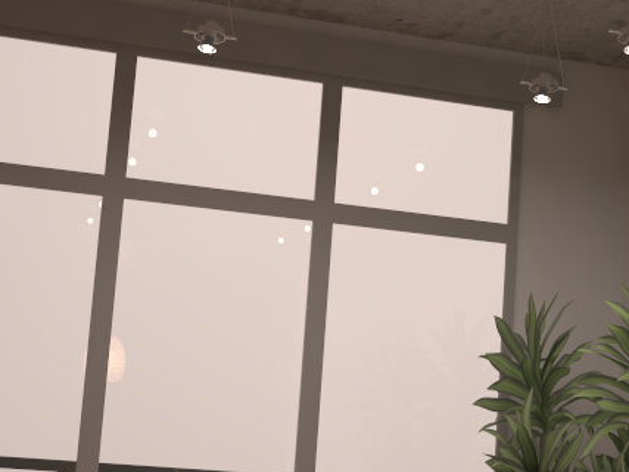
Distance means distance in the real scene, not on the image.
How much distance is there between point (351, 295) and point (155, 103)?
132 cm

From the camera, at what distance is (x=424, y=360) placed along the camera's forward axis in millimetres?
6378

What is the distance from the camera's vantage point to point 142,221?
609 cm

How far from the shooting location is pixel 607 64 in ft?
22.4

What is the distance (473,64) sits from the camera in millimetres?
6609

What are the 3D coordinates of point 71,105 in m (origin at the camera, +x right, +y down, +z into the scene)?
(-1.14, -0.61, 6.08)

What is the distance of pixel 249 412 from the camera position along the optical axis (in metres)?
6.12

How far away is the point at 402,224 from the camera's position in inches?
253

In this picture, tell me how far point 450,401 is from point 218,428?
1.16m

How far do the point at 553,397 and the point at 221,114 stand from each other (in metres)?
2.07

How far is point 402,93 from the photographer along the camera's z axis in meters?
6.52

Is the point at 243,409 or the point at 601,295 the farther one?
the point at 601,295

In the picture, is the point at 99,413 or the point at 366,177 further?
the point at 366,177

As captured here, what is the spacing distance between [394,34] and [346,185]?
82 cm

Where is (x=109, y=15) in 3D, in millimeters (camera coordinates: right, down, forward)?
(-965, -1037, 6140)

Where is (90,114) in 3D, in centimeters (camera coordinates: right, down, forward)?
(-105, -57, 610)

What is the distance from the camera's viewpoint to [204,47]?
215 inches

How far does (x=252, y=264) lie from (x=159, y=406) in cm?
80

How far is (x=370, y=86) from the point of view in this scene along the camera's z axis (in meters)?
6.48

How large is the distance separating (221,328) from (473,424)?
135 centimetres

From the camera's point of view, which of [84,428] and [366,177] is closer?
[84,428]
